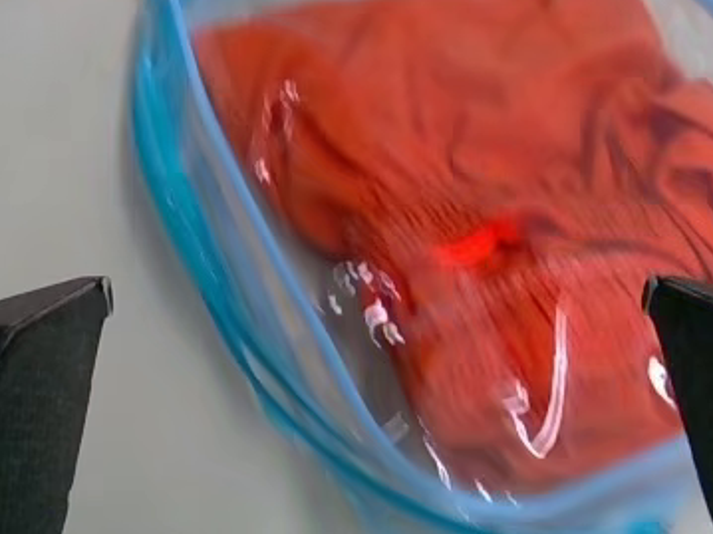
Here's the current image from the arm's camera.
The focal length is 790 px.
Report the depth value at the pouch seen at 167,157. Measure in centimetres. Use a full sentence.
Relative to the camera, the pouch seen at 167,157 sits at a depth of 23.9 centimetres.
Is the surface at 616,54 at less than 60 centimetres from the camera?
Yes.
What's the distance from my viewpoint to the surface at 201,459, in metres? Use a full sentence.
Relative to the camera, the surface at 201,459 sits at a depth of 0.199 metres.
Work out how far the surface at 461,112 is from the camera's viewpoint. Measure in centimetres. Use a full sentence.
From the lens, the surface at 461,112 is about 25.4 centimetres away.
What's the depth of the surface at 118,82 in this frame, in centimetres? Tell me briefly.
The surface at 118,82 is at a depth of 28.3 centimetres.
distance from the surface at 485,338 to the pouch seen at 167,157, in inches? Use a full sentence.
A straight line from the surface at 485,338 to the pouch seen at 167,157 would be 4.4 inches long.
